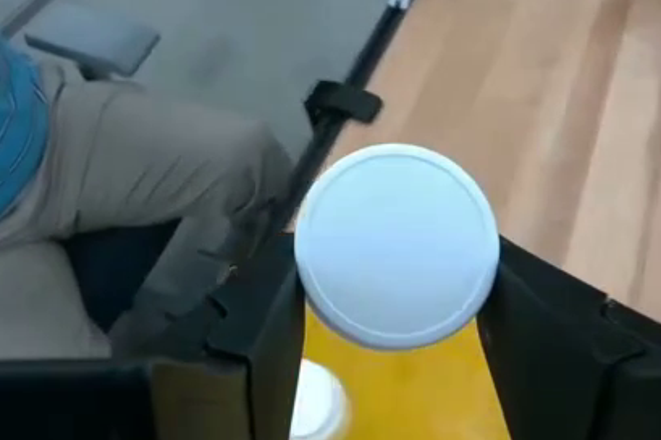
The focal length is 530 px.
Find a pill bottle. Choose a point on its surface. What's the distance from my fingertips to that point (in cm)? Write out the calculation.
Where the fingertips would meet: pixel (385, 254), depth ~ 10.9 cm
Pill bottle: pixel (399, 246), depth ~ 9.5 cm
Ahead = object depth - fingertip depth = 9.5 - 10.9 = -1.4 cm
Right of the fingertips ~ 0.1 cm
Down from the fingertips ~ -0.4 cm
Straight-line distance = sqrt(ahead**2 + right**2 + down**2) = sqrt((-1.4)**2 + 0.1**2 + (-0.4)**2) = 1.5 cm
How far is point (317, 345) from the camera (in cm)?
34.8
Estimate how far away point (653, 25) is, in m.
0.446
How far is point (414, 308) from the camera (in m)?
0.093
